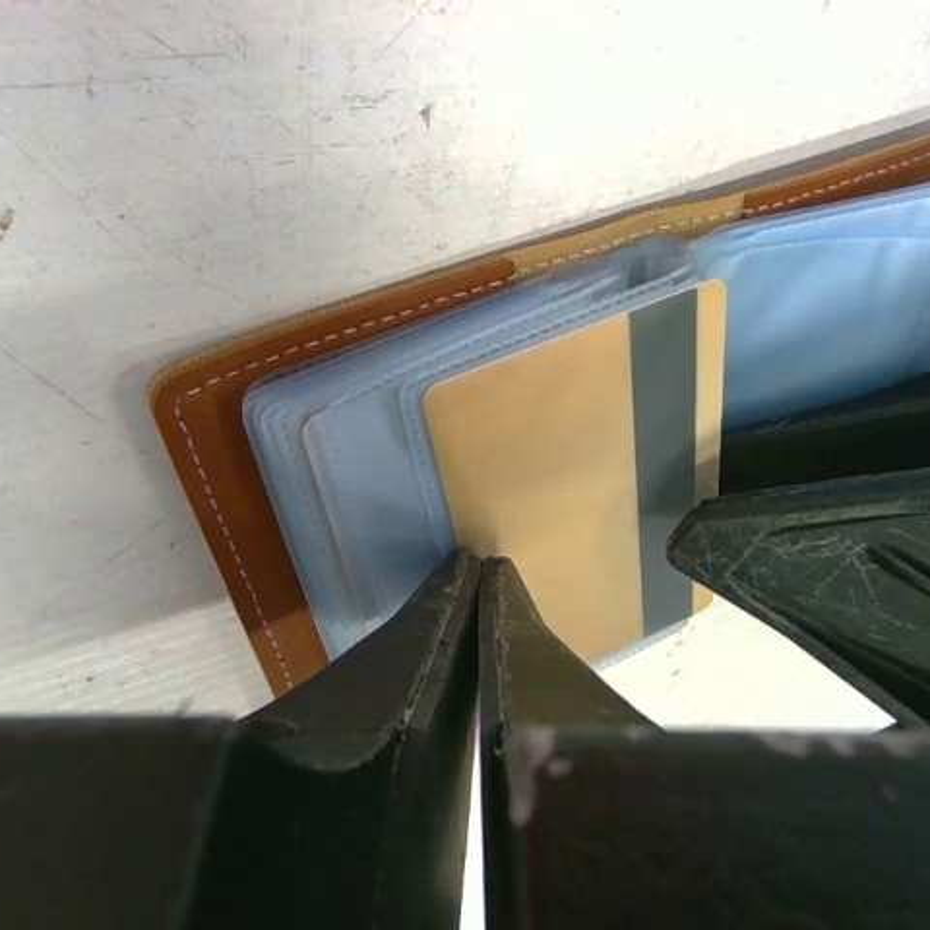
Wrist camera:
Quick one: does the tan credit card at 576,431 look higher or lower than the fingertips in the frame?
The tan credit card at 576,431 is higher in the frame.
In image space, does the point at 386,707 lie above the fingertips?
No.
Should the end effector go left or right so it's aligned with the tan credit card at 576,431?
With the gripper as reference, the tan credit card at 576,431 sits to the right.
